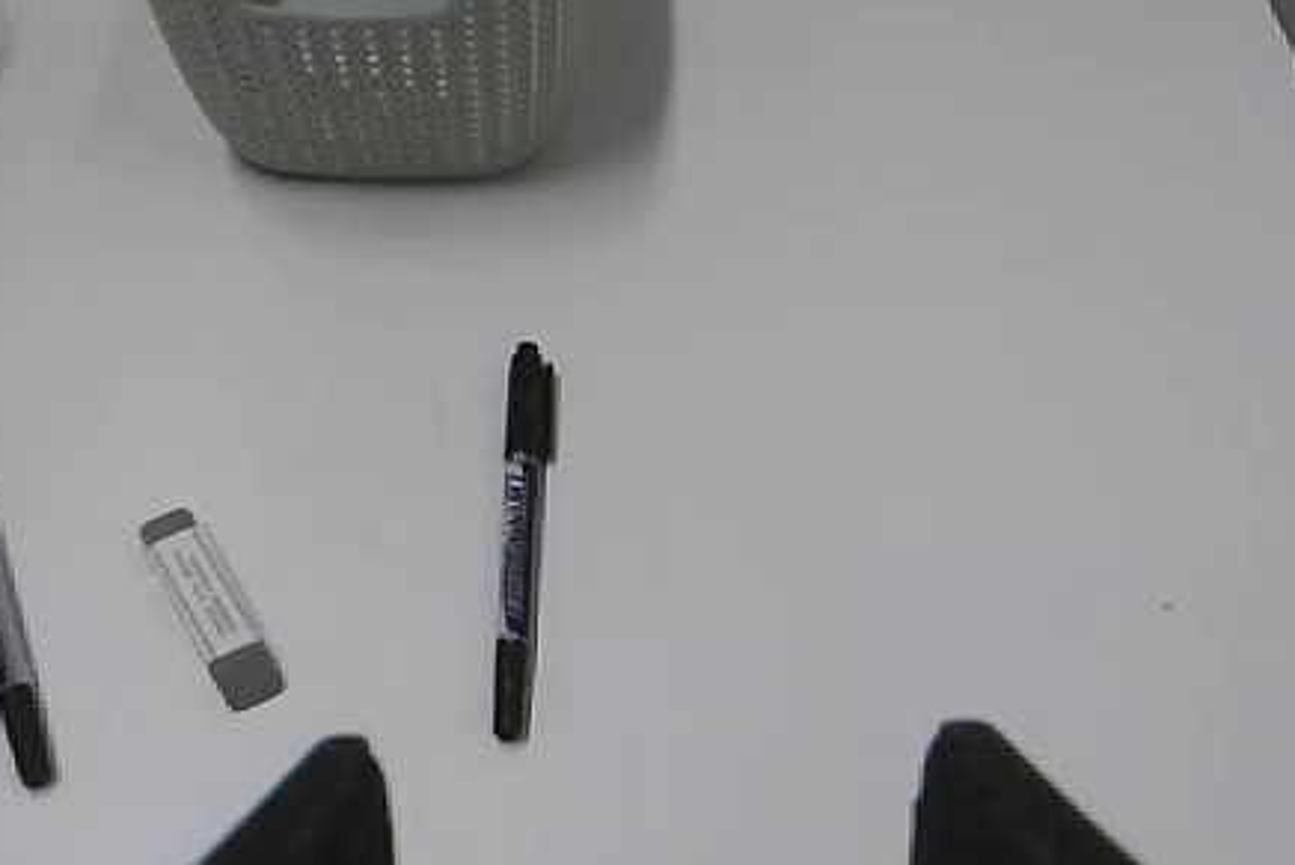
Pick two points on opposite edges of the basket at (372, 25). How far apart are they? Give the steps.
True span ≈ 12.9 cm
Edges: (161, 31), (571, 31)
Span in pixels = 571 - 161 = 410 px
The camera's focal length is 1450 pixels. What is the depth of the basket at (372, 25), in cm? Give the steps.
Distance = focal length × true span / span in pixels = 1450 × 12.9 / 410 = 45.6 cm
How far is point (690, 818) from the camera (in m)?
0.365
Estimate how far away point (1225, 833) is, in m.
0.365
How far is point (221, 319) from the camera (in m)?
0.471
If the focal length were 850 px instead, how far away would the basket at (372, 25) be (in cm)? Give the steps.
Distance = focal length × true span / span in pixels = 850 × 12.9 / 410 = 26.7 cm
